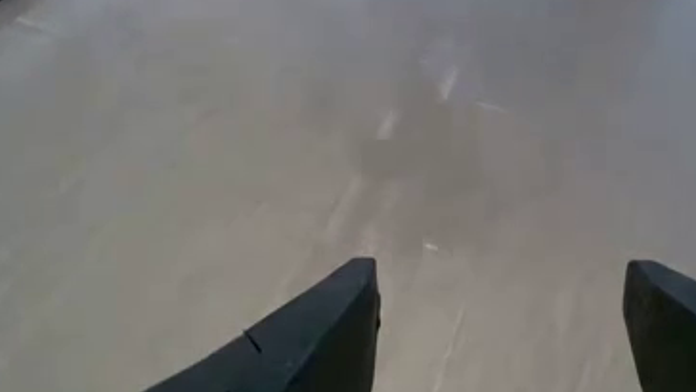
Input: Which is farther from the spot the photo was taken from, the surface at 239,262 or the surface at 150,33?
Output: surface at 150,33
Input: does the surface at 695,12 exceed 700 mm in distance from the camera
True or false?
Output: False.
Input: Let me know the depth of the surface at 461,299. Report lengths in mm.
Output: 261
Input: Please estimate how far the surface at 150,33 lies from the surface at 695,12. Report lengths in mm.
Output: 351
